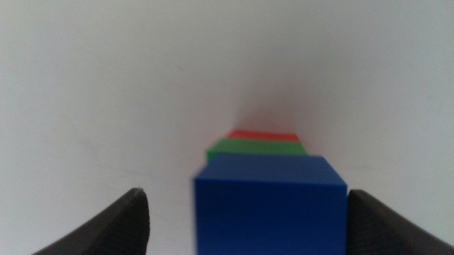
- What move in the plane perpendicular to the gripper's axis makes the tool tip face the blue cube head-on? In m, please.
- 0.009 m right, 0.008 m up
